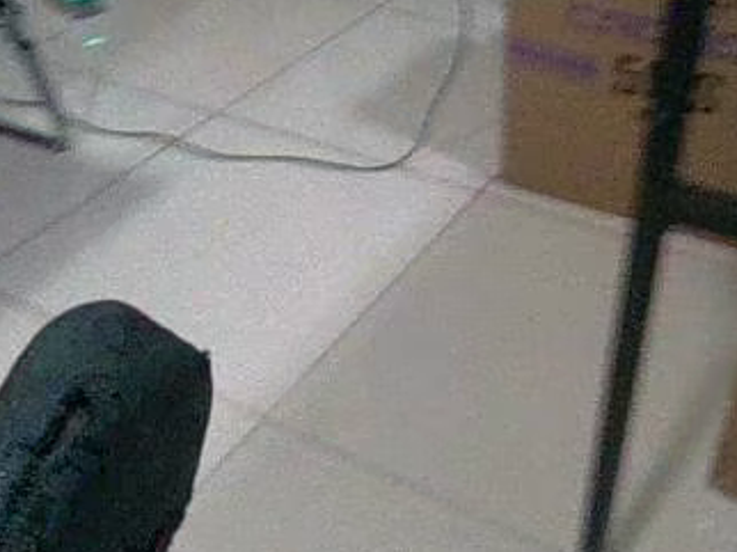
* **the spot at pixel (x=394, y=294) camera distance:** 50 inches
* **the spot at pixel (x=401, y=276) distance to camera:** 51 inches
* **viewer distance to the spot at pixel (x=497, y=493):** 39 inches
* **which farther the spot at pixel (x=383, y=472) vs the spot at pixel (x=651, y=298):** the spot at pixel (x=383, y=472)
